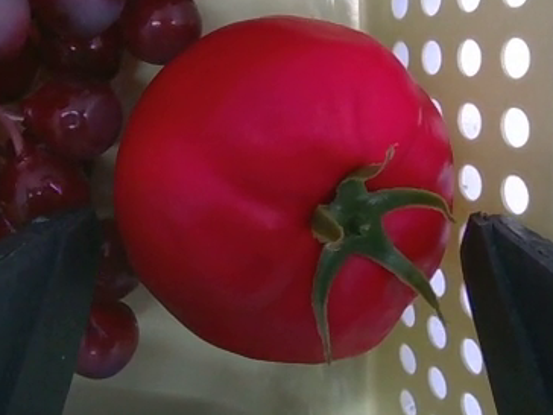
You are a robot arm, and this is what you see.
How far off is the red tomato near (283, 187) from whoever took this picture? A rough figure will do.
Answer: Around 0.13 metres
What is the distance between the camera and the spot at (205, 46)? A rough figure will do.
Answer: Around 0.14 metres
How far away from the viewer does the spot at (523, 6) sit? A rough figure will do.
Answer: Around 0.13 metres
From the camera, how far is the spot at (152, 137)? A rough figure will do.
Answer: Around 0.13 metres
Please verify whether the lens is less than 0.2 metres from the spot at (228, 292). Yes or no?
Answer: Yes
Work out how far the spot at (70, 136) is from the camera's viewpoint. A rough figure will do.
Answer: Around 0.14 metres
